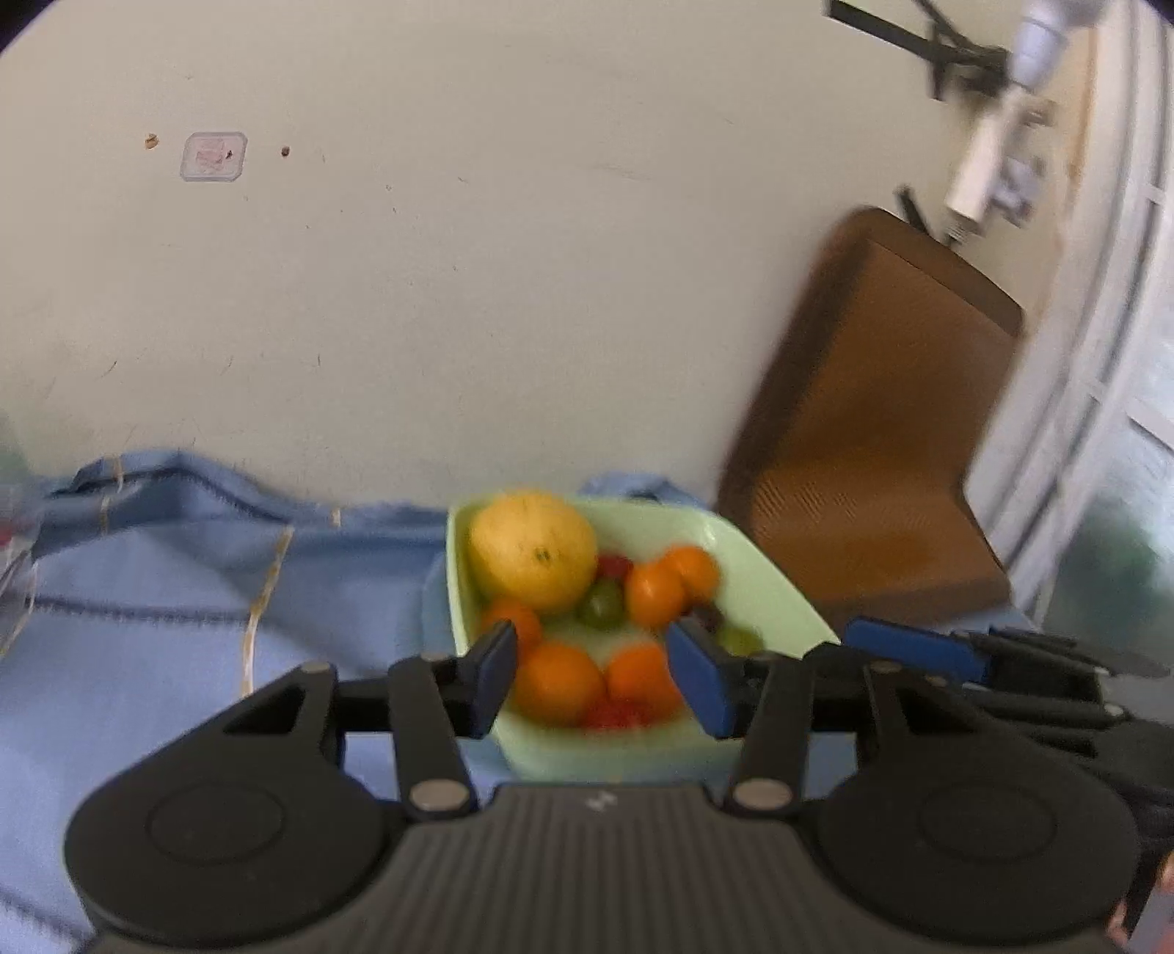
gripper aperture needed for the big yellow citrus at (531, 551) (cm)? 6.7
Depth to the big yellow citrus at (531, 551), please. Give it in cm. 25.0
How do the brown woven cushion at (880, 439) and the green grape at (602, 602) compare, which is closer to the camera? green grape
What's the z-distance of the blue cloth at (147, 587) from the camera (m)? 0.198
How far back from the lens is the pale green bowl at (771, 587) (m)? 0.286
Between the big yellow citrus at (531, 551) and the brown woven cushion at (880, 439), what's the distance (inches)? 12.6
